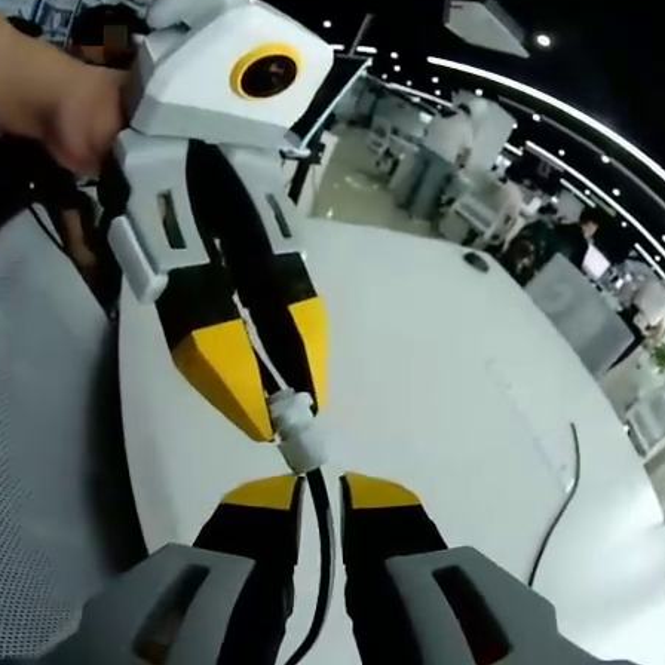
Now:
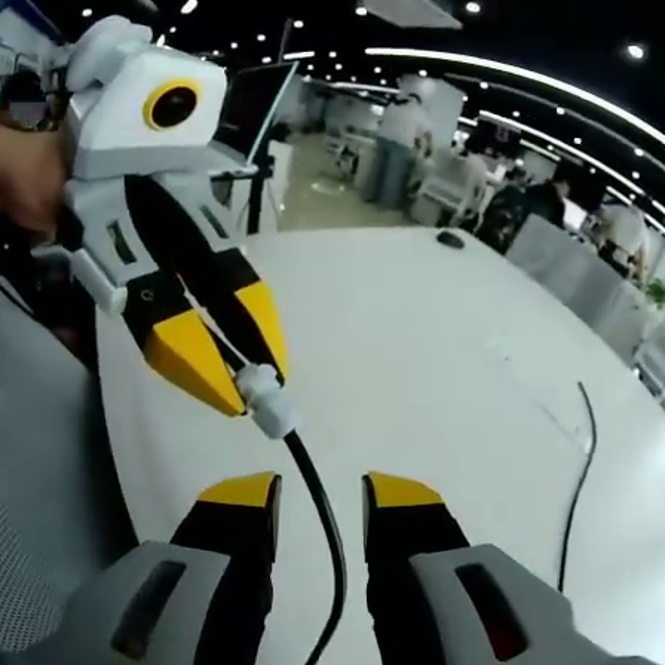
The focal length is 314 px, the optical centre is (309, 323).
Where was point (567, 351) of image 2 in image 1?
[566, 394]
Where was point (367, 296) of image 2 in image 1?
[391, 299]
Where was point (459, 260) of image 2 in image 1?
[482, 286]
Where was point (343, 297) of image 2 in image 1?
[369, 295]
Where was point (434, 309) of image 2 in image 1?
[451, 325]
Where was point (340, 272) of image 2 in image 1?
[369, 270]
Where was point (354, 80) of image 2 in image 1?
[409, 85]
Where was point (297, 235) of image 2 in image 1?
[330, 226]
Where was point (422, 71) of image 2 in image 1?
[478, 91]
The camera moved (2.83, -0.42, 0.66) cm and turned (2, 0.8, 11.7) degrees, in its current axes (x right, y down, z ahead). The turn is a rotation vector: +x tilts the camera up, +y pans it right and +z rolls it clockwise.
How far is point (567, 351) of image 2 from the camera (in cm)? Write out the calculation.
Same point in image 1: (566, 394)
Lens distortion: too large to triangulate
Depth ≈ 57.4 cm
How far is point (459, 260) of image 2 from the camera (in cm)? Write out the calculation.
Same point in image 1: (482, 286)
Lens distortion: too large to triangulate
Depth ≈ 81.7 cm
